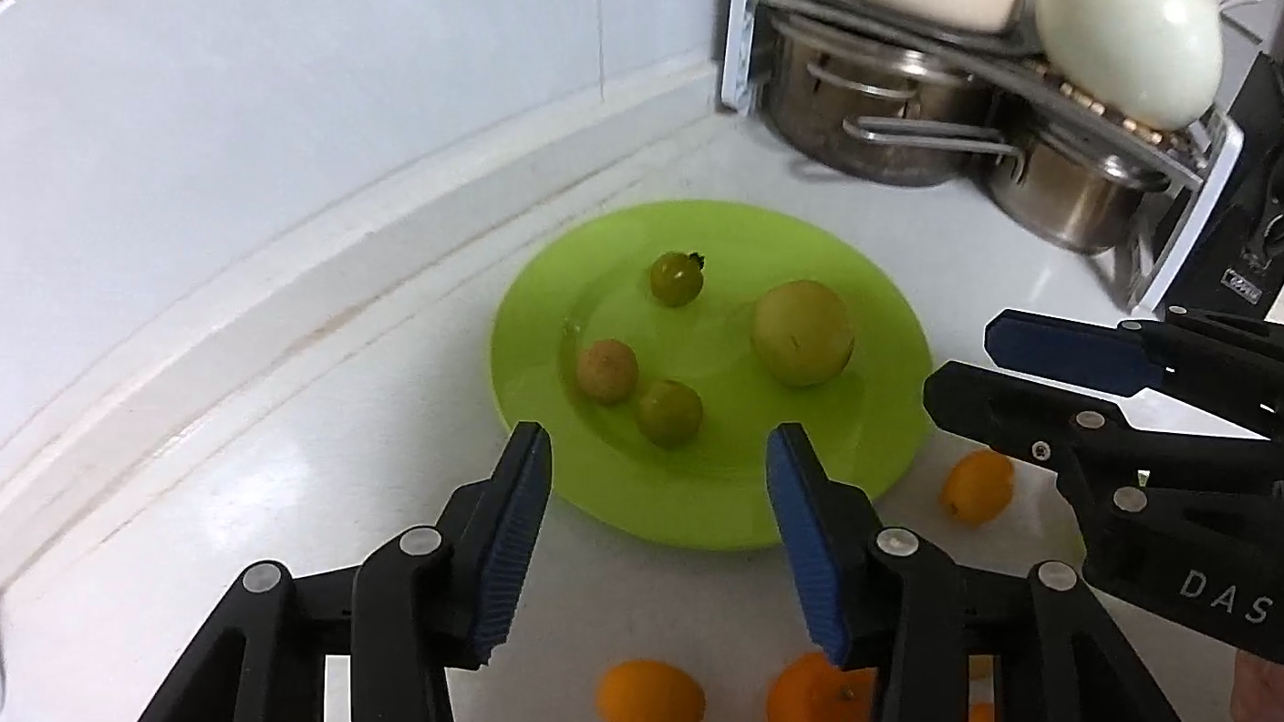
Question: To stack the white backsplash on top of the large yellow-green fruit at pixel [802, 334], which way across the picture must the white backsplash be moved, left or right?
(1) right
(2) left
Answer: 1

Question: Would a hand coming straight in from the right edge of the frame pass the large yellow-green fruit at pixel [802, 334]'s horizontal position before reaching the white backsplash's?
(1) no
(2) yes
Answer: 2

